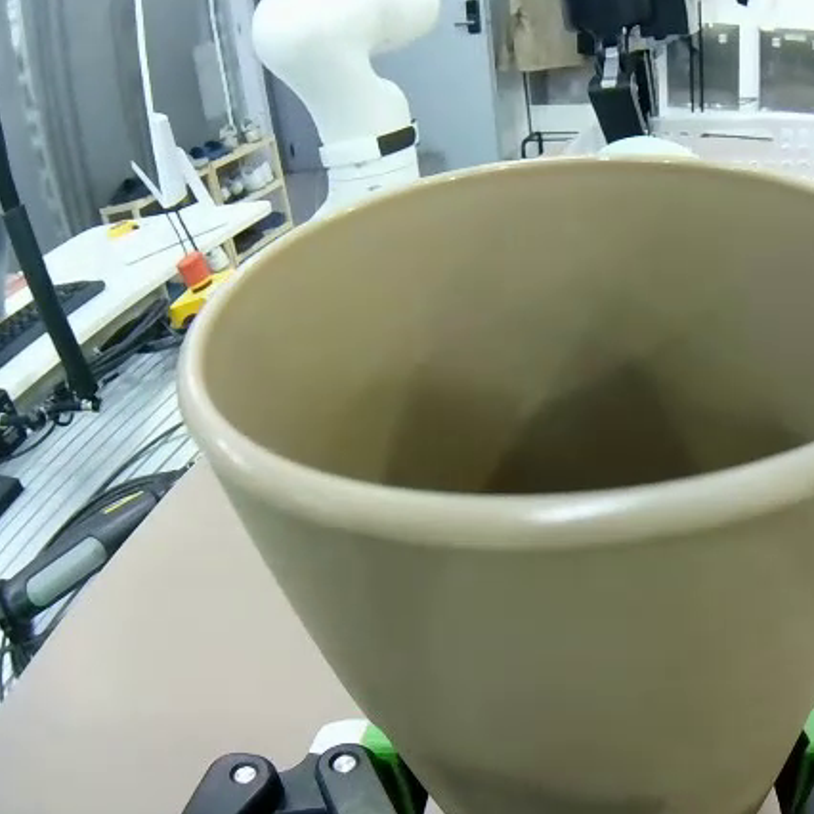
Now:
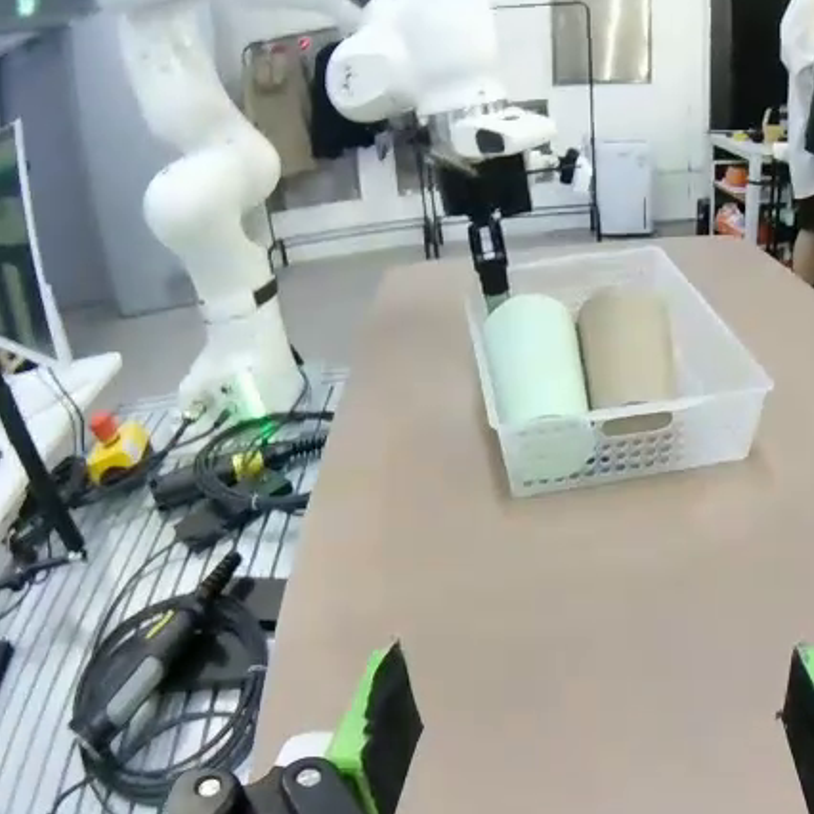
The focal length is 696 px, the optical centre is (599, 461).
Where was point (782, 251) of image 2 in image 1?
out of view
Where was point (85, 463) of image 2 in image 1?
[169, 306]
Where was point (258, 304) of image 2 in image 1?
[384, 153]
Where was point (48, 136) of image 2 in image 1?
hidden
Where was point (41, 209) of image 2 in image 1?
hidden
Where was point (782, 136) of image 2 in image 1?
out of view
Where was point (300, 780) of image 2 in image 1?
on the gripper
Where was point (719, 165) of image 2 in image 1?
out of view
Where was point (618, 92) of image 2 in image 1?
out of view
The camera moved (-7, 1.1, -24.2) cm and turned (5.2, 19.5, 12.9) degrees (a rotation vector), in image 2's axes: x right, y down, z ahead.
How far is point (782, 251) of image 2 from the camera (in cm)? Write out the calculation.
Match in image 1: out of view, so can't triangulate
Depth by eye ≈ 295.9 cm
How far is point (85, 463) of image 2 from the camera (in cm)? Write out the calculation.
Match in image 1: (169, 306)
Lens distortion: too large to triangulate
Depth by eye ≈ 75.3 cm
